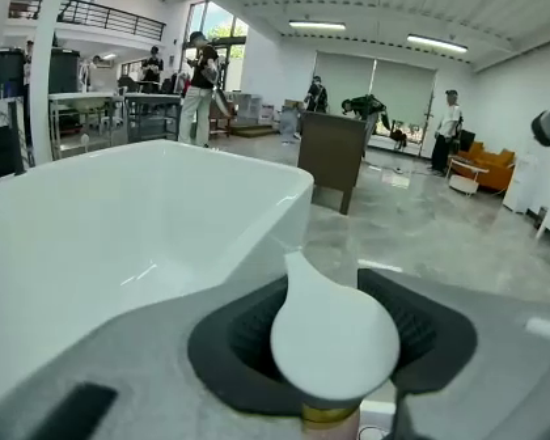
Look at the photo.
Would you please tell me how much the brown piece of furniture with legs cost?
Sorry, I can't tell from a photo.
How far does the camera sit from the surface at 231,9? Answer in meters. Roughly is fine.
2.7
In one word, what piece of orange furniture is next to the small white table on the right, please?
Sofa
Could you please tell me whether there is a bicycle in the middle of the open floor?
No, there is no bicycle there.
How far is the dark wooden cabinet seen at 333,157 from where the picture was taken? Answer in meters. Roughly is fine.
1.4
